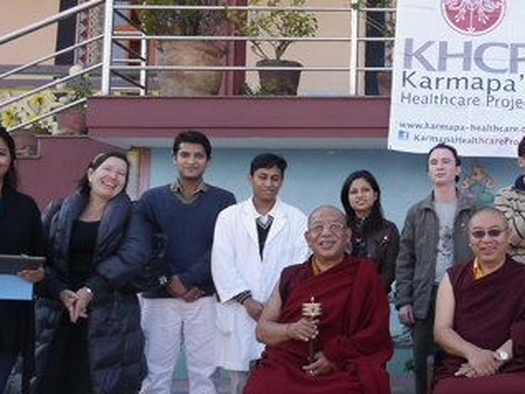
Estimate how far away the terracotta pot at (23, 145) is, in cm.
660.9
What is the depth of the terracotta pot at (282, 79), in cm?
662.5
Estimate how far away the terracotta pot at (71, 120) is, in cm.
649.6
